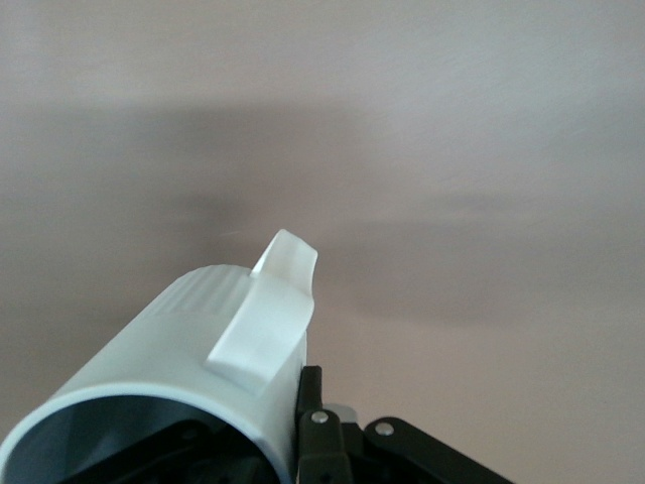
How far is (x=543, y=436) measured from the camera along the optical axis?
1.152 feet

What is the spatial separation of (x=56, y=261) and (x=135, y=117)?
140 mm

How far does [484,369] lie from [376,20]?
0.283 meters

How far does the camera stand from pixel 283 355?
0.124 m

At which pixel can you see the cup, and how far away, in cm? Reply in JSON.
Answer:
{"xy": [202, 364], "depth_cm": 11.7}

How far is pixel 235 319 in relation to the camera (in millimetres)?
127

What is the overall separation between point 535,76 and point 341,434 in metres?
0.256

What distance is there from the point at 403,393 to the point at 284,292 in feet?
0.812

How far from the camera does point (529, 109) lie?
261mm

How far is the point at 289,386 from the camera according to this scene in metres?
0.132

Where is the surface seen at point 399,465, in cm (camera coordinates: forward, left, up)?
(9.8, -1.9, -5.6)

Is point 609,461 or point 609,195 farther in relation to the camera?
point 609,461

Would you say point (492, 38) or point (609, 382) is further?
point (609, 382)

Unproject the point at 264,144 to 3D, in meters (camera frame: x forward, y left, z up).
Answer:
(0.277, 0.043, 0.070)

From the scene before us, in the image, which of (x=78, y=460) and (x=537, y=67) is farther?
(x=537, y=67)

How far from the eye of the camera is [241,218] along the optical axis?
29.6cm

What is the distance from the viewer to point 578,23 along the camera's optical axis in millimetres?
243

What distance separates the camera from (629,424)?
13.46 inches
